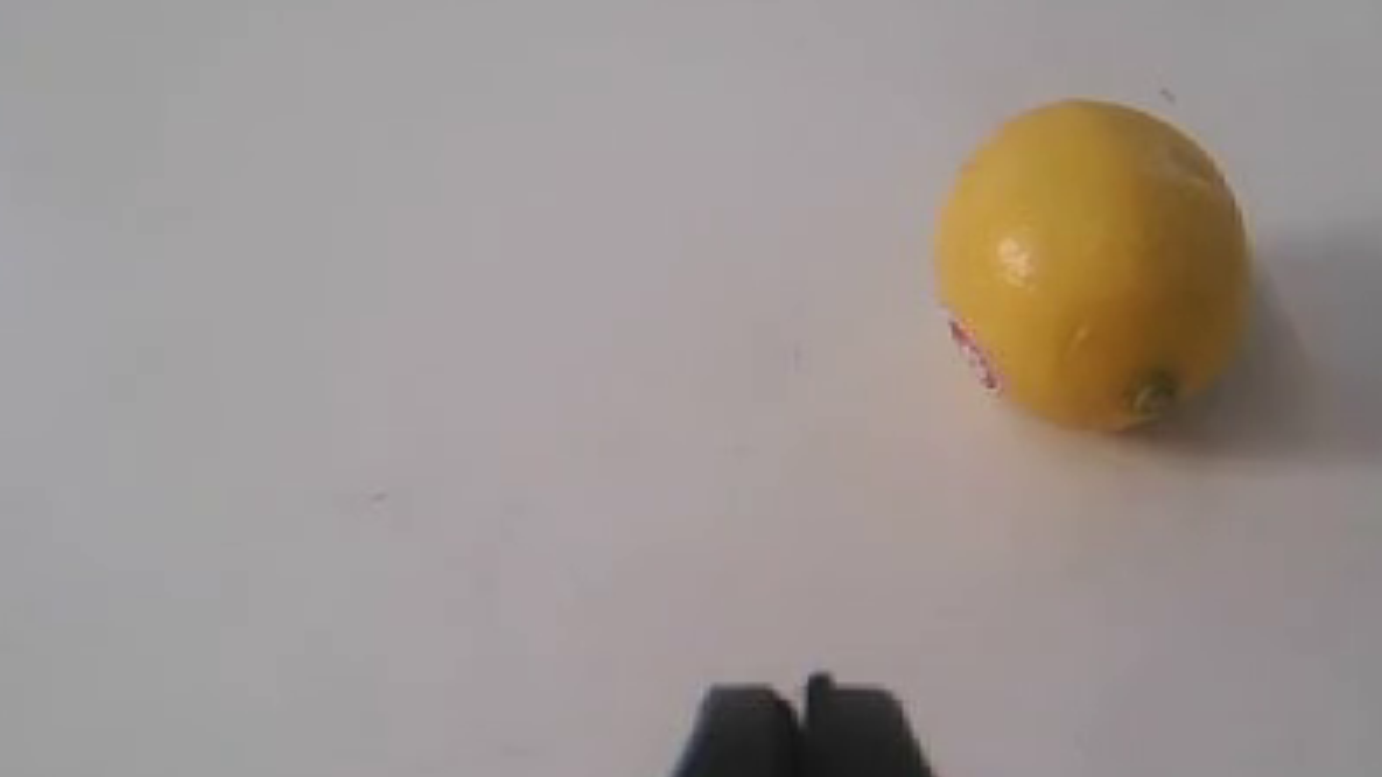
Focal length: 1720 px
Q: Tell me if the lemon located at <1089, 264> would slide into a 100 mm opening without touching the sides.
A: Yes.
